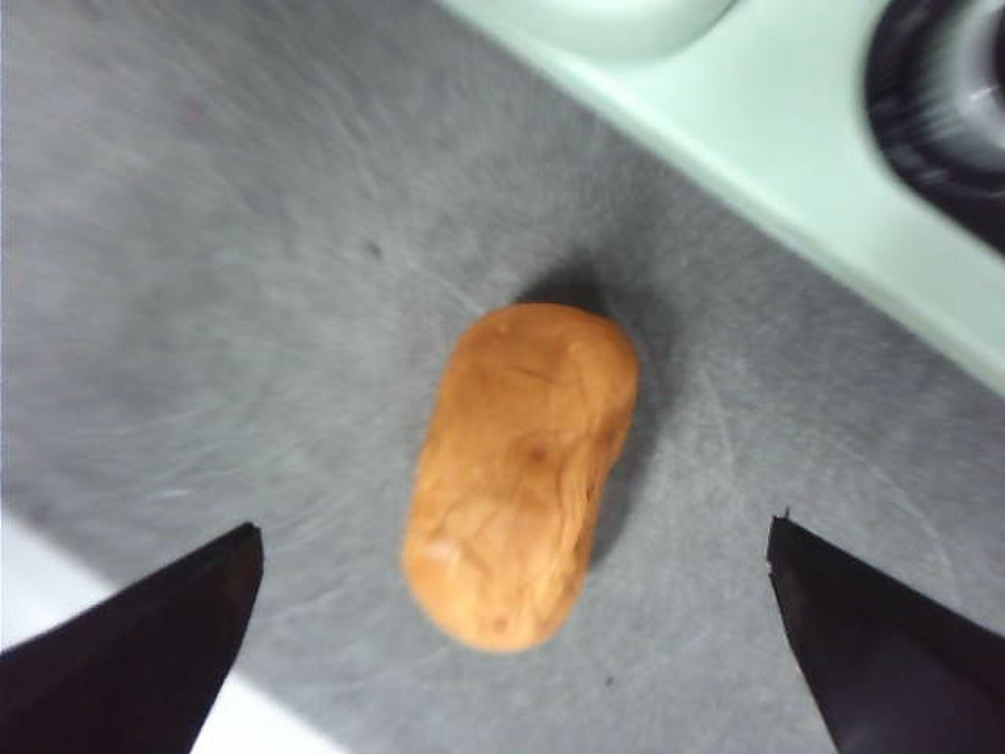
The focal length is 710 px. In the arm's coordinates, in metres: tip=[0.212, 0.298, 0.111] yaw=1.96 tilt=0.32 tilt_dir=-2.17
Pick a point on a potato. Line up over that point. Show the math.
Potato: at (522, 473)
Where the gripper would land: (548, 485)
Gap right in the picture: about -0.006 m
Gap up in the picture: about 0.003 m
Picture right, in the arm's axes = (cos(yaw), sin(yaw)) = (cos(1.96), sin(1.96)) = (-0.379, 0.925)
Picture up, in the arm's axes = (-sin(yaw), cos(yaw)) = (-0.925, -0.379)
Move = gap right * picture right + gap up * picture up = -0.006 * (-0.379, 0.925) + 0.003 * (-0.925, -0.379) = (-0.001, -0.007) m
Target = tip + move = (0.212, 0.298) + (-0.001, -0.007) = (0.211, 0.291) m
Length of the move = sqrt((-0.001)^2 + (-0.007)^2) = 0.007 m
Lined up before the move (within 0.02 m)? 0.007 < 0.02, so yes
